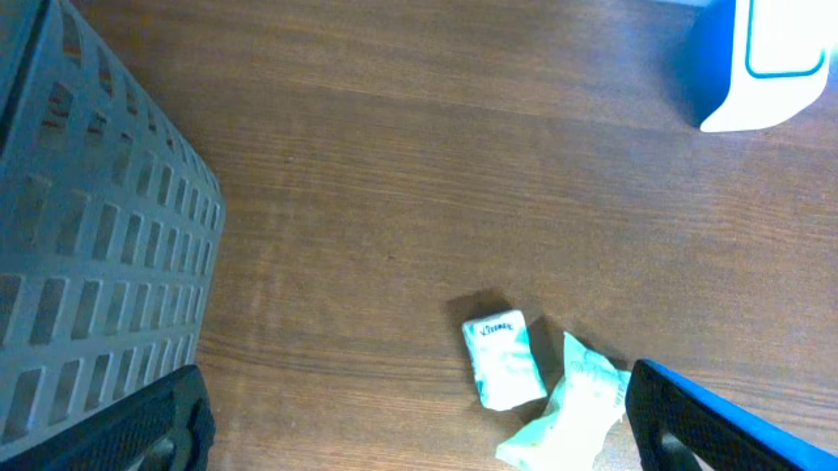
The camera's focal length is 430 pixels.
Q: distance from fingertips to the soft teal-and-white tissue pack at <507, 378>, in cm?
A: 27.9 centimeters
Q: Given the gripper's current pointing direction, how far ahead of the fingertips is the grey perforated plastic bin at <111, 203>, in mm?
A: 127 millimeters
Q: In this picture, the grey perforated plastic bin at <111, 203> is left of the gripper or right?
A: left
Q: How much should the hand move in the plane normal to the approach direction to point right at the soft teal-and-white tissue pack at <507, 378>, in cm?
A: 7.2 centimeters to the right / 18.8 centimeters down
